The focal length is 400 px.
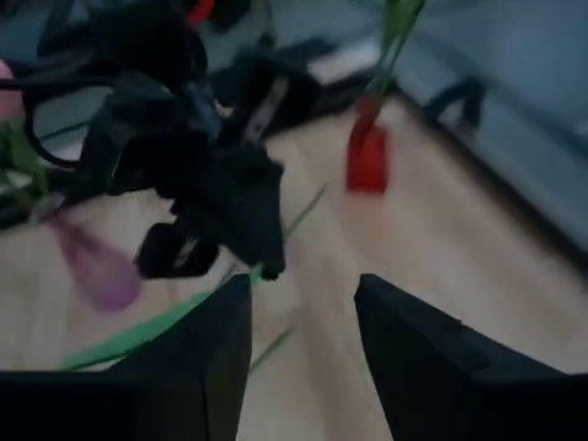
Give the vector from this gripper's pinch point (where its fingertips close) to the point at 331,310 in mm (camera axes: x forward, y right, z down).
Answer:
(301, 33, 73)

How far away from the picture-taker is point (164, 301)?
44.9 centimetres

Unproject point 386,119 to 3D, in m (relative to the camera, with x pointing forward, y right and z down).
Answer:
(0.611, 0.139, -0.153)

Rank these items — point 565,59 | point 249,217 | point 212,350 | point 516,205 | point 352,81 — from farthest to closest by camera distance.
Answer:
point 565,59 → point 352,81 → point 516,205 → point 249,217 → point 212,350

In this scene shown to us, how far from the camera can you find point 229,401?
0.248 ft

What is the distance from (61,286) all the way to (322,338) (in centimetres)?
34.2

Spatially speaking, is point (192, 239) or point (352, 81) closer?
point (192, 239)

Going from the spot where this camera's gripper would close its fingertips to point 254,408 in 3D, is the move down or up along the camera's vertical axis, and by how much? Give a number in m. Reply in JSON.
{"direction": "down", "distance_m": 0.151}

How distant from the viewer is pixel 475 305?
1.278ft

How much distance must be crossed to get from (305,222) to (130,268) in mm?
218

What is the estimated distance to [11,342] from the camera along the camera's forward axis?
0.442 meters

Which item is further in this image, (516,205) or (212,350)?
(516,205)

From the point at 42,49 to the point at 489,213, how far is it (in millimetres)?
963

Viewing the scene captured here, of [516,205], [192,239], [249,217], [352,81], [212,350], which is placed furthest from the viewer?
[352,81]

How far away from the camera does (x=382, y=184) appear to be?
0.500 meters

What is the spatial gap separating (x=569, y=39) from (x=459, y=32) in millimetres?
563

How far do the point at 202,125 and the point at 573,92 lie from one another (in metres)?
2.176

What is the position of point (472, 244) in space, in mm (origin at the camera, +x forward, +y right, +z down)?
(438, 191, 26)

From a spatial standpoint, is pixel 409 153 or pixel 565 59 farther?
pixel 565 59

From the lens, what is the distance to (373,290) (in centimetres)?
9.5

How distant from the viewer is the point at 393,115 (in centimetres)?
61.5

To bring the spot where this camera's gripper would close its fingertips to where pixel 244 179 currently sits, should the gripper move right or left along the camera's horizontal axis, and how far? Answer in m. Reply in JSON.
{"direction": "left", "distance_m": 0.036}

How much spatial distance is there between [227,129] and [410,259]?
267 millimetres

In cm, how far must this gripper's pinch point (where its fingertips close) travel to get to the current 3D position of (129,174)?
17.6

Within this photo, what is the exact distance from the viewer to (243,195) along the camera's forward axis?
0.245 m

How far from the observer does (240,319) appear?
8.2 cm

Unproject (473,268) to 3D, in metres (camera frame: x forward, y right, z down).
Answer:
(0.417, 0.183, 0.050)
